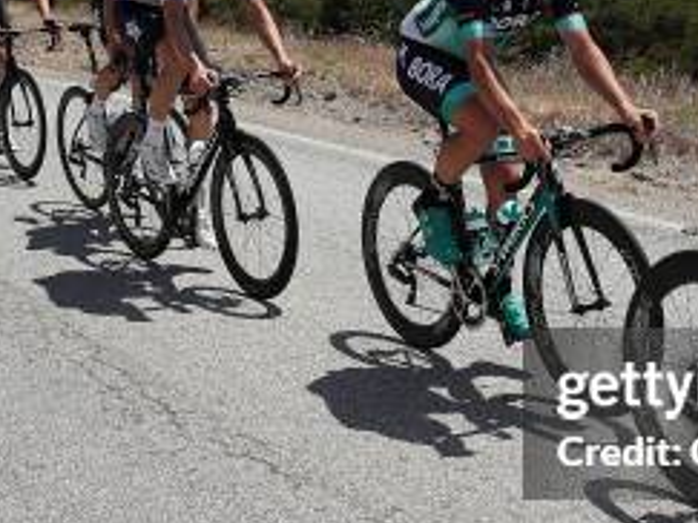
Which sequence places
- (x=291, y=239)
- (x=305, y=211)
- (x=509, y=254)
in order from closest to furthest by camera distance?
(x=509, y=254), (x=291, y=239), (x=305, y=211)

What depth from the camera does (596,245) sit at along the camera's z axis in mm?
5673

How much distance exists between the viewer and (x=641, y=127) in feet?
17.4

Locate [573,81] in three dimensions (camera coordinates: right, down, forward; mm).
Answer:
(2296, -1841, 14127)

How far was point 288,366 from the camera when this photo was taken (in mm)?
6432

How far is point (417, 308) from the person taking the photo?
6.81 metres

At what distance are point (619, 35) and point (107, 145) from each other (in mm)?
13548

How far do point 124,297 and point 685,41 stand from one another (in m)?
14.1

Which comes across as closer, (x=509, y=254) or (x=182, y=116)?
(x=509, y=254)

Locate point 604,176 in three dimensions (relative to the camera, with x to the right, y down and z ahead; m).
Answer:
(1.93, -0.64, 10.45)

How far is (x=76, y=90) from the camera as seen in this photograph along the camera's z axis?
1004cm

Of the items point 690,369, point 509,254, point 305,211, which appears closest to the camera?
point 690,369

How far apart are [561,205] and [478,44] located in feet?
2.48

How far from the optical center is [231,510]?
4.88m

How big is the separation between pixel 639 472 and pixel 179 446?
1.77 meters

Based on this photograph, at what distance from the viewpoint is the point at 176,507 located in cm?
492

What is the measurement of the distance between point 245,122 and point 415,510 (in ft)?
28.4

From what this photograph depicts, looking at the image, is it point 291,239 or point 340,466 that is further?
point 291,239

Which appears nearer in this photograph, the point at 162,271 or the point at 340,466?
the point at 340,466

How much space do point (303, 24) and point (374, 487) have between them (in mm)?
22311

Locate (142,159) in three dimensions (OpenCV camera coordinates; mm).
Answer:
(-1238, -612, 8296)

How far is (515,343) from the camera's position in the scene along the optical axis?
6483 millimetres

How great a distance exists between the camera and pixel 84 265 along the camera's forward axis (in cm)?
831
